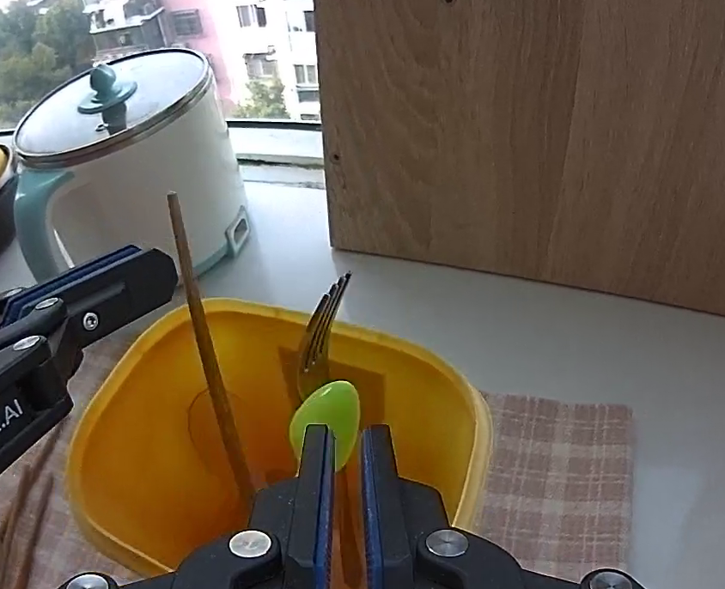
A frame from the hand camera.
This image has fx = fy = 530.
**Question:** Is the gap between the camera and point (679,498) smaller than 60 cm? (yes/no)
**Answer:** yes

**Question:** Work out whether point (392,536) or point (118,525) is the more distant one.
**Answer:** point (118,525)

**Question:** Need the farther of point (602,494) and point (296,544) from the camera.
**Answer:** point (602,494)

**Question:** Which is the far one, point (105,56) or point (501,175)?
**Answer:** point (105,56)

